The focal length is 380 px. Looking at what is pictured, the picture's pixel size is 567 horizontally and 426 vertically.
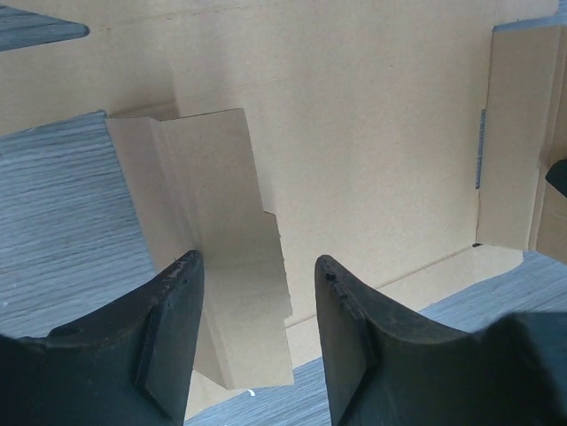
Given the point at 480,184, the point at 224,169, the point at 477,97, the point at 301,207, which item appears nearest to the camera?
the point at 224,169

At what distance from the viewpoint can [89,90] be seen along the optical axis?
140mm

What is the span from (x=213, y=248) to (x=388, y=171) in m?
0.116

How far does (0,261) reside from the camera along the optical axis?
0.478 feet

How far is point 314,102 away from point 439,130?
82mm

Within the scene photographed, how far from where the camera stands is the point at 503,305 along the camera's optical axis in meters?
0.308

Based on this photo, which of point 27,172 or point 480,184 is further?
point 480,184

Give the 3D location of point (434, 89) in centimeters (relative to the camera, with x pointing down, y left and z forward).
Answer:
(-6.5, -8.0, 20.6)

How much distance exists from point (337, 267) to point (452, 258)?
164 mm

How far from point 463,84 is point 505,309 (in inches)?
7.56

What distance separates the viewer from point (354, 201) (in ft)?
0.685

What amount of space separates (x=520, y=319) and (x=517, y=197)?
229 millimetres

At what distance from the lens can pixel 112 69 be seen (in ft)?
0.462

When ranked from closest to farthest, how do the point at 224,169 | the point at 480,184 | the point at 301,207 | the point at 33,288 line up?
the point at 224,169 < the point at 33,288 < the point at 301,207 < the point at 480,184

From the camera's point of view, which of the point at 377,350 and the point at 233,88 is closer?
the point at 377,350

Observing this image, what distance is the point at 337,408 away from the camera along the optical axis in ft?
0.330

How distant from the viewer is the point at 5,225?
142 millimetres

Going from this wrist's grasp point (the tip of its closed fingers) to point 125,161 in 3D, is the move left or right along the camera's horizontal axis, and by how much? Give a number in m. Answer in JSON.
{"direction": "left", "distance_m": 0.053}

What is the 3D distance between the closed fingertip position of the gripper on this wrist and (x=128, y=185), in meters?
0.063

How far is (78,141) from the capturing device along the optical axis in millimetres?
144

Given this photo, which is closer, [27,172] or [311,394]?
[27,172]

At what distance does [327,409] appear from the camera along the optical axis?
10.31 inches

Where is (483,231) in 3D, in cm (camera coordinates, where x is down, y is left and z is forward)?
(1.2, -13.1, 25.7)

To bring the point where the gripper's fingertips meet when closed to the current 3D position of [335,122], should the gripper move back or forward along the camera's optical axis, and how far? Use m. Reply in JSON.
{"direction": "forward", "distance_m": 0.039}

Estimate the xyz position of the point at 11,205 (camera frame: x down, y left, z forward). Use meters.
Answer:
(-0.003, 0.105, 0.141)

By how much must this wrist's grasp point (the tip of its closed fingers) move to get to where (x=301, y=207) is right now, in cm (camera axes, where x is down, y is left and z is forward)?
(-2.2, -1.9, 4.7)

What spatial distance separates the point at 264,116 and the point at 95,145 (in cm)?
7.2
